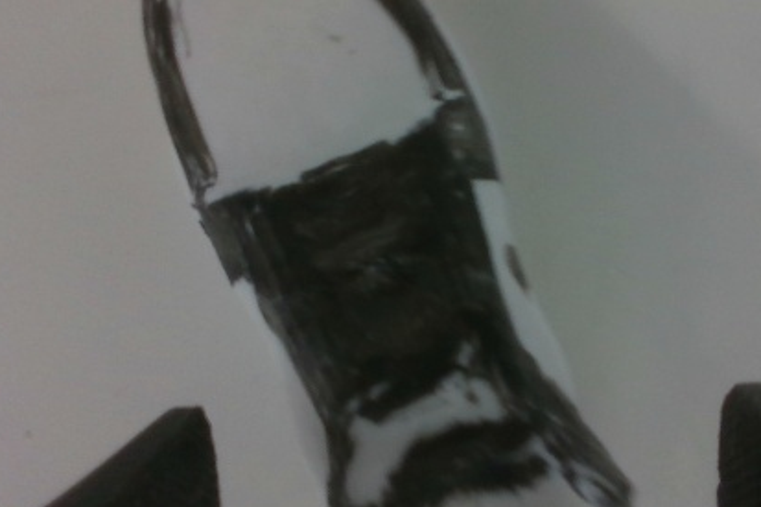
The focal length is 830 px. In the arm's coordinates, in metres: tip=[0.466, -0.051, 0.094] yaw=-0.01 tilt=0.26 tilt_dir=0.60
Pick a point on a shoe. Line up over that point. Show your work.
Shoe: at (468, 423)
Spot straight below the gripper: (479, 459)
Gap right in the image ≈ -0.001 m
Gap up in the image ≈ 0.006 m
Image right, in the arm's axes = (cos(yaw), sin(yaw)) = (cos(-0.01), sin(-0.01)) = (1.000, -0.010)
Image up, in the arm's axes = (-sin(yaw), cos(yaw)) = (0.010, 1.000)
Move = gap right × image right + gap up × image up = -0.001 × (1.000, -0.010) + 0.006 × (0.010, 1.000) = (-0.001, 0.006) m
Goal = tip + move = (0.466, -0.051) + (-0.001, 0.006) = (0.465, -0.045) m
Length of the move = √((-0.001)² + 0.006²) = 0.006 m
Lined up before the move (within 0.02 m)? 0.006 < 0.02, so yes
